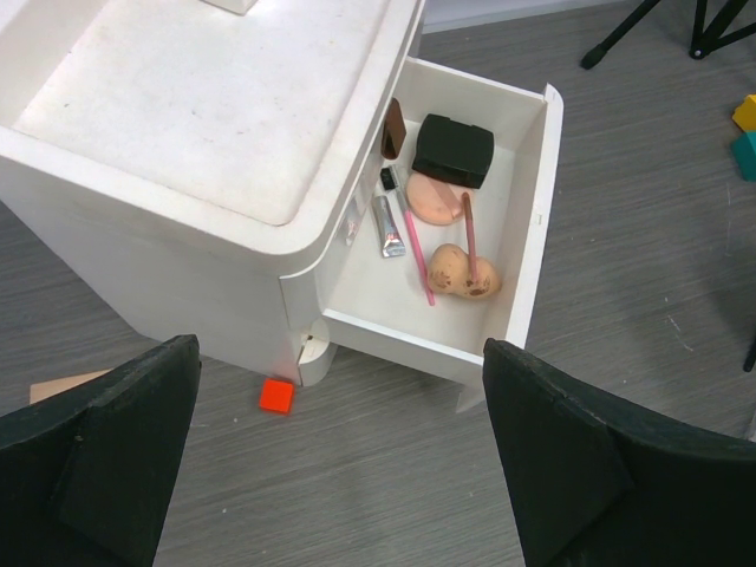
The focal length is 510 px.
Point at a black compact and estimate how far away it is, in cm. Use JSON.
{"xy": [454, 150], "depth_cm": 43.3}
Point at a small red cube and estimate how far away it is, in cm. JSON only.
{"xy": [277, 390], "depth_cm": 43.2}
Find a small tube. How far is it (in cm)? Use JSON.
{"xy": [391, 245], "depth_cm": 41.9}
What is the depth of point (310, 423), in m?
0.45
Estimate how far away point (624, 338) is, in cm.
48.9
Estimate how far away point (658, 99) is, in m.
0.62
